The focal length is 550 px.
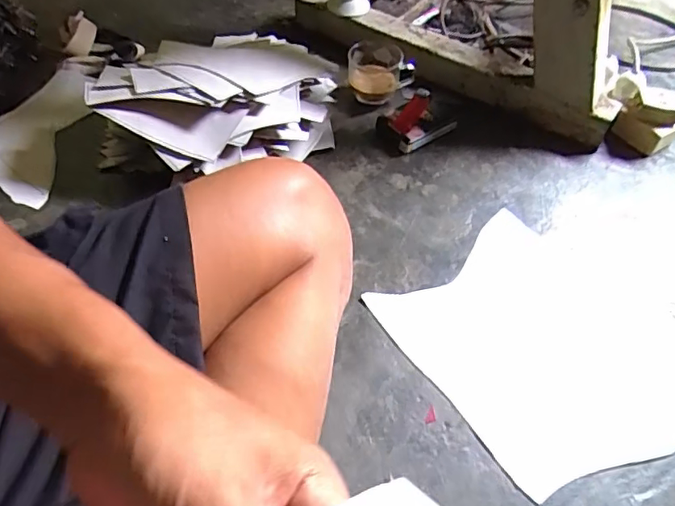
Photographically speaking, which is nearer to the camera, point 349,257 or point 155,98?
point 349,257

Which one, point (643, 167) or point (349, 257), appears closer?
point (349, 257)

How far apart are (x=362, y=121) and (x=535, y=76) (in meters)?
0.229

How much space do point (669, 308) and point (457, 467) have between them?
29.5 cm

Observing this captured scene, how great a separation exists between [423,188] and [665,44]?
0.546m

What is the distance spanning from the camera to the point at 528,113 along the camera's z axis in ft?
2.436

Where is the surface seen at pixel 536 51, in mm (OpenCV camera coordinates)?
(250, -253, 699)

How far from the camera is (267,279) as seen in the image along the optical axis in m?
0.403

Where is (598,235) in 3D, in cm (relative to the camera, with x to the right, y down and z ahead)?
(30.2, -2.0, 65.0)

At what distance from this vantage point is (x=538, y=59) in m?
0.710

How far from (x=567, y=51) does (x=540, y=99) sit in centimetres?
7.1

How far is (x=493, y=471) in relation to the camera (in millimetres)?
474

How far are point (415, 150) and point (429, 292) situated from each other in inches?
8.58

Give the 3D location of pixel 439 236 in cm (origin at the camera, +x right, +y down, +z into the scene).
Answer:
(11.5, -1.9, 62.9)

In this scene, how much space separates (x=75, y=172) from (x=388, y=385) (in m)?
0.464

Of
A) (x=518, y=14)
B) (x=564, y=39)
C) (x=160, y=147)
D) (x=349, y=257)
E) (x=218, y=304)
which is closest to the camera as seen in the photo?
(x=218, y=304)

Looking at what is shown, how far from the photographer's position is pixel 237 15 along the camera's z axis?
0.939m

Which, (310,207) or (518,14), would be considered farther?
(518,14)

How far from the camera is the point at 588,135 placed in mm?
720

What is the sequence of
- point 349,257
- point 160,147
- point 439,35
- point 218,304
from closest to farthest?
point 218,304 → point 349,257 → point 160,147 → point 439,35

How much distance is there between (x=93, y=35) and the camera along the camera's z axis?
83.1 centimetres

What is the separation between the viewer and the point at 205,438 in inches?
7.50

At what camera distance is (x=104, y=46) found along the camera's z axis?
0.804 metres
